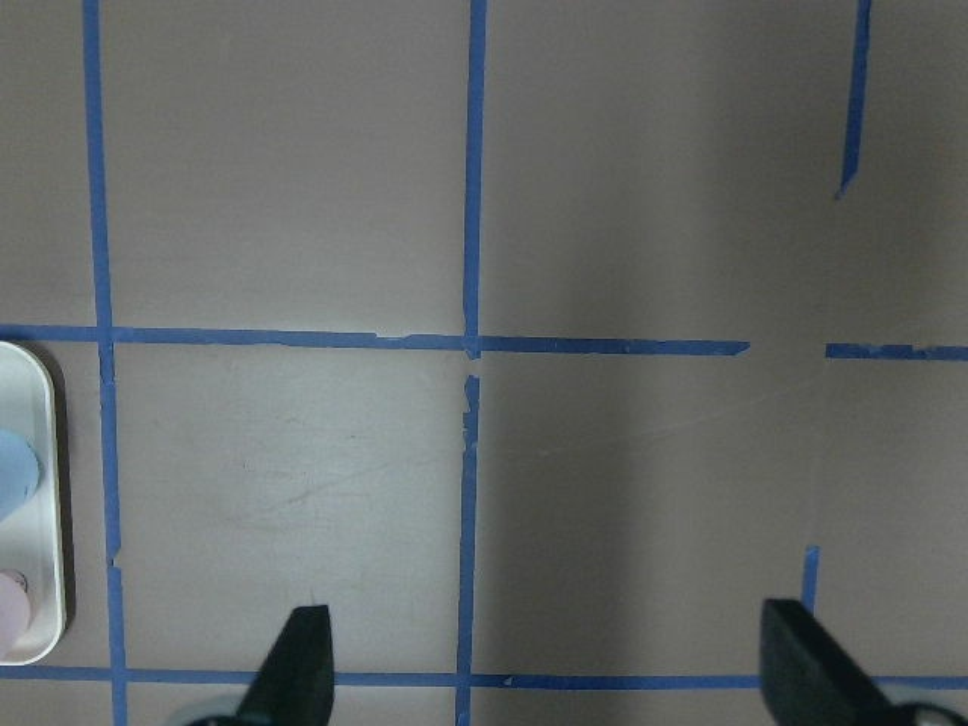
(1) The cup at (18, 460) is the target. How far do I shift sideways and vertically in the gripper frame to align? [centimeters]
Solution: Left 31.6 cm, down 3.6 cm.
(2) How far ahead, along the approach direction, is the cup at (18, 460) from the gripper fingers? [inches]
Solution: Approximately 11.2 in.
